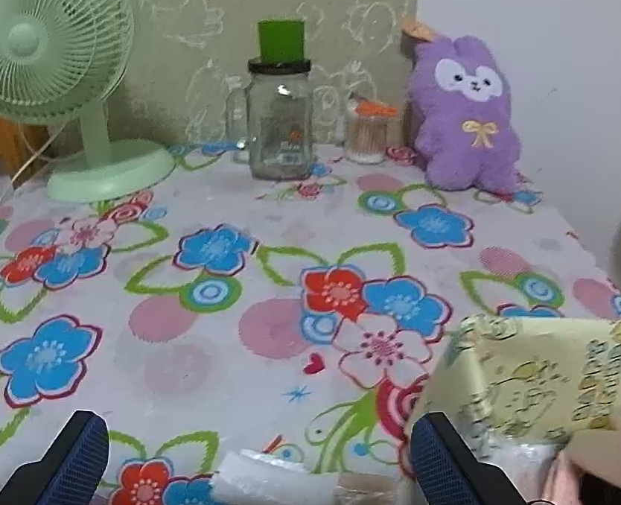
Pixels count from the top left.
| est. distance the surface at (x=298, y=39) to the surface at (x=97, y=2) (millimeters) | 214 |
| the surface at (x=298, y=39) vs the surface at (x=155, y=55) nearer | surface at (x=298, y=39) |
| which farther the surface at (x=221, y=27) vs the surface at (x=97, y=2) | surface at (x=221, y=27) |
| distant one of the surface at (x=91, y=464), the surface at (x=155, y=81) | surface at (x=155, y=81) |
